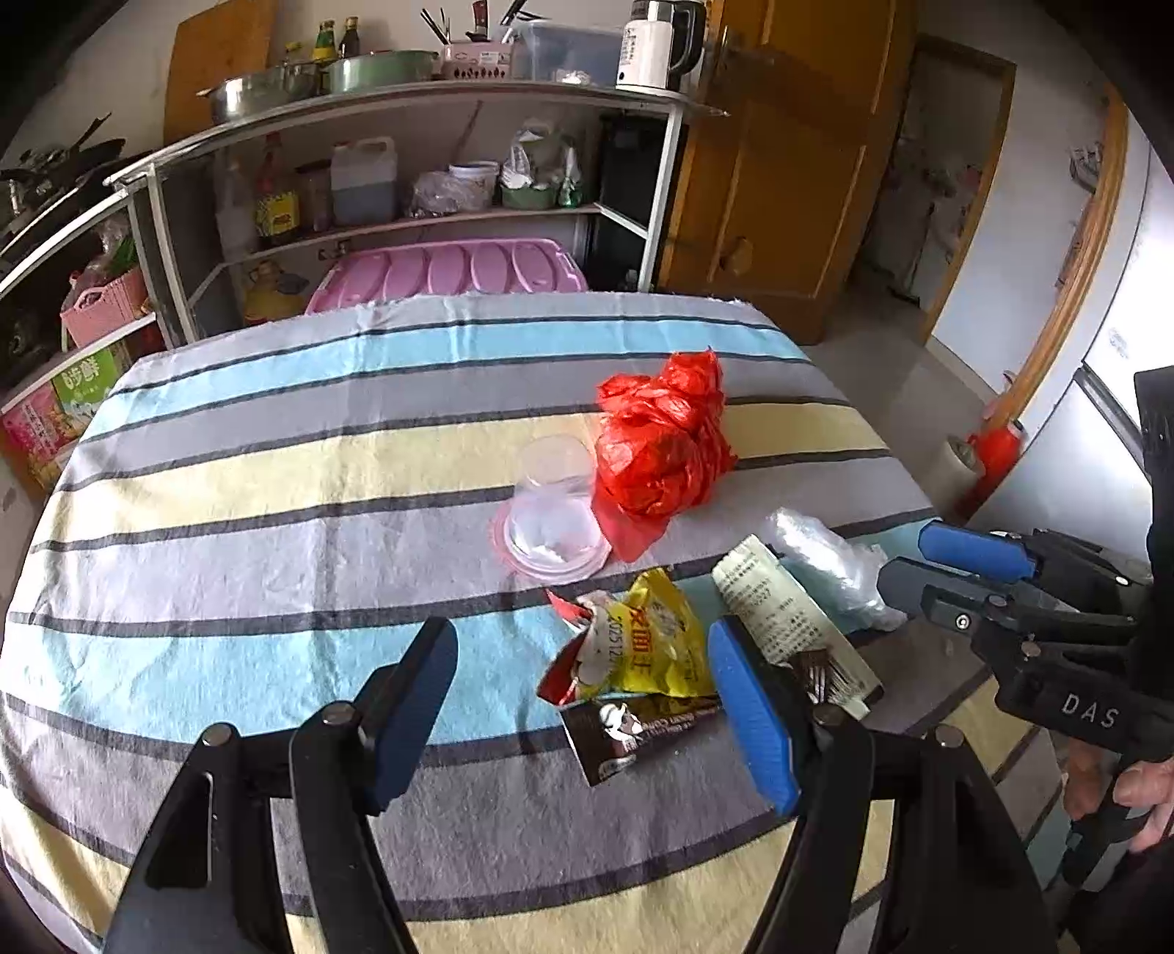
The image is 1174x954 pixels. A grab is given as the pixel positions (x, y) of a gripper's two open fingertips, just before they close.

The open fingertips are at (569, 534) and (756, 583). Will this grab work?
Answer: No

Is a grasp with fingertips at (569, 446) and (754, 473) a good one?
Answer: Yes

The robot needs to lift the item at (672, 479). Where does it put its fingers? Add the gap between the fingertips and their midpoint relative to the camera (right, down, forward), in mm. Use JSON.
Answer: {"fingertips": [[570, 444], [756, 476]], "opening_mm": 81, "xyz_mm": [36, -19, 185]}

